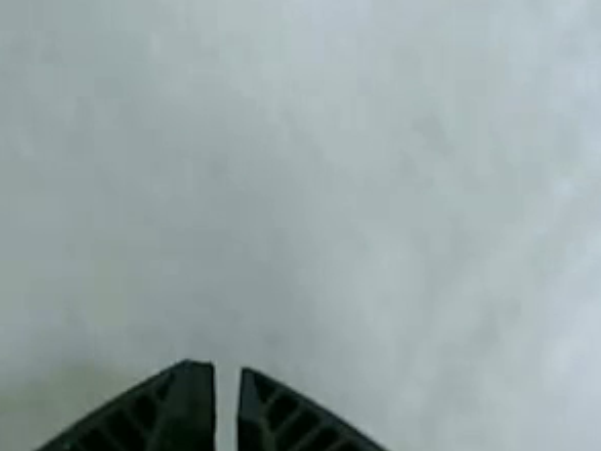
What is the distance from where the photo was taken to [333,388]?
0.448 feet

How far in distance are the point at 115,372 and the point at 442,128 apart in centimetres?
6.1

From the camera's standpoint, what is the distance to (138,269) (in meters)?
0.140

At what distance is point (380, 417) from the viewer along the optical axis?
0.136 m

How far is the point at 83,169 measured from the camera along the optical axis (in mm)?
142

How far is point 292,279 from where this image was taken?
0.455 ft

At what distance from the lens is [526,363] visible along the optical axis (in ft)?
0.446

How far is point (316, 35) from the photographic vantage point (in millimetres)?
143

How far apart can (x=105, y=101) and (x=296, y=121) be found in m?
0.030

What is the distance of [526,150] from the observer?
0.140m

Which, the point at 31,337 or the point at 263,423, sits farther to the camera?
the point at 31,337

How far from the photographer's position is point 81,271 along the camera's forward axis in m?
0.140

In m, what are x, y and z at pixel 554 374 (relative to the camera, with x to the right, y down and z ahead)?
(0.037, 0.022, 0.135)

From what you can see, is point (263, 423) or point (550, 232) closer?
point (263, 423)

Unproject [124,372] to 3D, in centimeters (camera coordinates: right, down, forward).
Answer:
(-2.7, 2.2, 13.8)

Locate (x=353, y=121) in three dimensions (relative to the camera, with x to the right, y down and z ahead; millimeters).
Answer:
(8, -16, 141)

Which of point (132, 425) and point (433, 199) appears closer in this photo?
point (132, 425)

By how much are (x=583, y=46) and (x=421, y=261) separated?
0.132 ft

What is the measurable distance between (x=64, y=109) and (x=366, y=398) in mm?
64

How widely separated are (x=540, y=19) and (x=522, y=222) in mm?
31

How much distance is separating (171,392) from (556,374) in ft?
0.184
